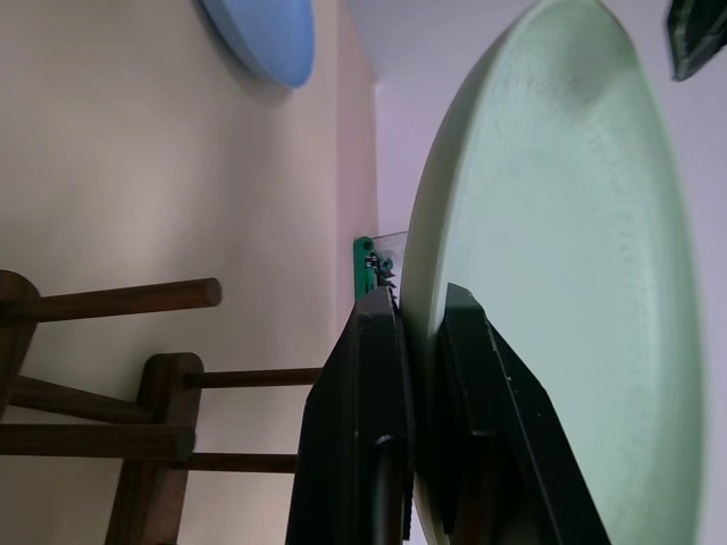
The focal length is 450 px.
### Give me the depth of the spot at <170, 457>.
Approx. 11.6 cm.

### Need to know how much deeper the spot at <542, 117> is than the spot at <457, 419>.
Approx. 8.7 cm.

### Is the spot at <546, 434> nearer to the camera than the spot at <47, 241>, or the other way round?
The spot at <546, 434>.

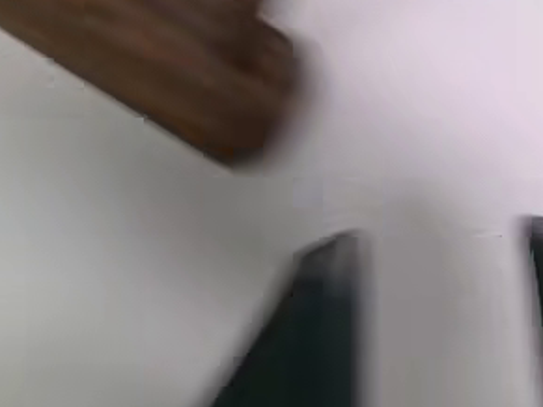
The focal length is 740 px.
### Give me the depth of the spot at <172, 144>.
Approx. 14.8 cm.

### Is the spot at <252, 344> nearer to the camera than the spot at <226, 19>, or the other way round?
The spot at <252, 344>.

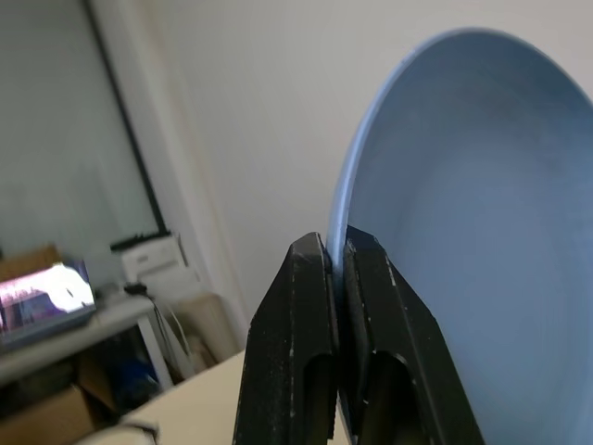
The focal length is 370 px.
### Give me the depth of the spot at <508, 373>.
Approx. 14.5 cm.

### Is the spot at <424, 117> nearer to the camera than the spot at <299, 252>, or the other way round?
The spot at <299, 252>.

